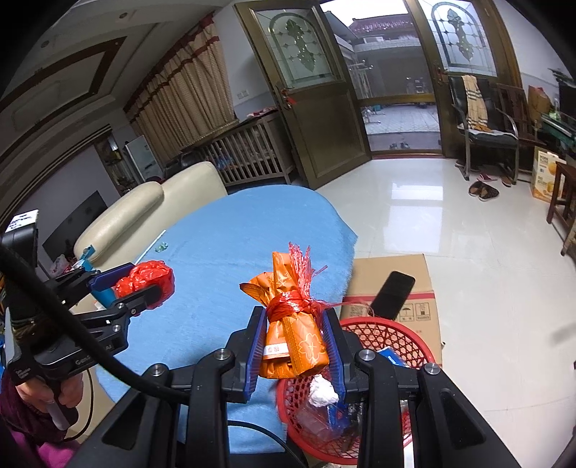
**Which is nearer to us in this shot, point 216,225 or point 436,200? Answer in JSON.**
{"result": "point 216,225"}

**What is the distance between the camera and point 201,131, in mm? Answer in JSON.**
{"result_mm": 2983}

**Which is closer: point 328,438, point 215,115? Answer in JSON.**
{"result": "point 328,438"}

